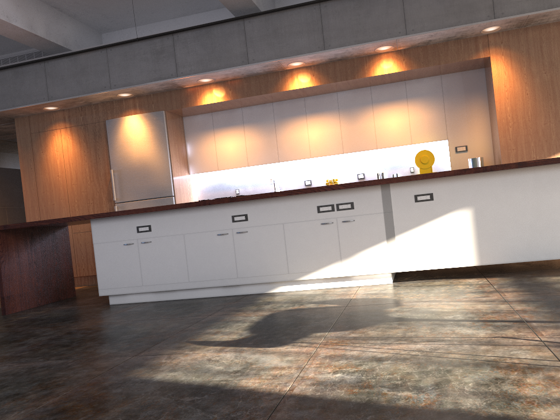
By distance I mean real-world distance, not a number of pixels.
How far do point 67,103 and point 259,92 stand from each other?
2853 millimetres

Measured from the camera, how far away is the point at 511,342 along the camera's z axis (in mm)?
2371

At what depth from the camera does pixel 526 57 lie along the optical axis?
6.19 m

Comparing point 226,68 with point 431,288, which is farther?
point 226,68

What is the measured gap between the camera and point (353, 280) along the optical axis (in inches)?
187

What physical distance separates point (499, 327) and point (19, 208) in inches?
358

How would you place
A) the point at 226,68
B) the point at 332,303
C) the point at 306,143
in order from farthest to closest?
1. the point at 306,143
2. the point at 226,68
3. the point at 332,303

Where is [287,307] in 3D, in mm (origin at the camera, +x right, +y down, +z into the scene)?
(63, 775, 4043)

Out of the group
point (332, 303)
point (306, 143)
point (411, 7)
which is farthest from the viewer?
point (306, 143)

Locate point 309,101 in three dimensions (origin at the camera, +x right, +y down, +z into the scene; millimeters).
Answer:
(425, -1580, 7475)

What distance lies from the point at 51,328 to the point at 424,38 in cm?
518

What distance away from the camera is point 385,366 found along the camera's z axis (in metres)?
2.25

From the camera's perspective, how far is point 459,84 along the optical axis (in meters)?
6.92

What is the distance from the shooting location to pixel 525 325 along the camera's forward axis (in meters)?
2.65

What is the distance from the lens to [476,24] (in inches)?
233

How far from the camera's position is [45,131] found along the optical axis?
802 cm

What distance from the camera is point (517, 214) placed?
430 cm

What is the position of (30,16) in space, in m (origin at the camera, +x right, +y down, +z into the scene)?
(-3.24, -2.51, 6.84)

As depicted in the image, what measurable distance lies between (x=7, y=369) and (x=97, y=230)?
2456 mm

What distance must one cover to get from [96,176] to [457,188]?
5.48 meters

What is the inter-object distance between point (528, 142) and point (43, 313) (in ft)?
19.3

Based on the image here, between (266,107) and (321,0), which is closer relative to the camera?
(321,0)

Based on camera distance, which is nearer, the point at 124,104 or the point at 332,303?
the point at 332,303
